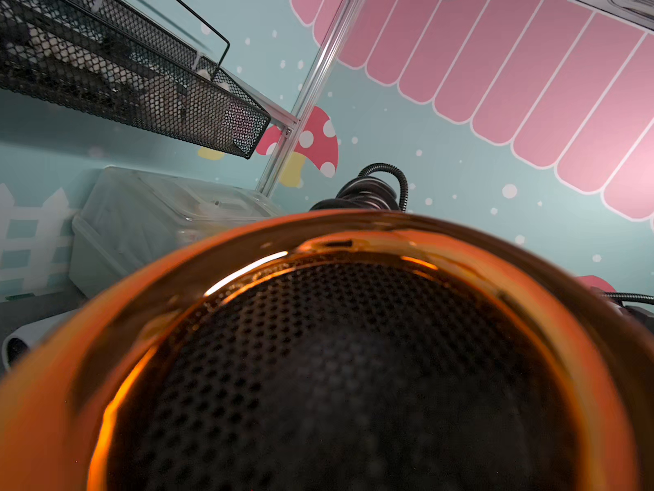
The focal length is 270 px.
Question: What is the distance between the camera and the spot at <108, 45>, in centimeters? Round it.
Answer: 30 cm

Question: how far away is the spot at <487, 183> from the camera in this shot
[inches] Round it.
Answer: 25 in

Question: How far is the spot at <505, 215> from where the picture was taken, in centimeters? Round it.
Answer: 62 cm

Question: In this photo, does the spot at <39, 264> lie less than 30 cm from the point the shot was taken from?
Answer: no

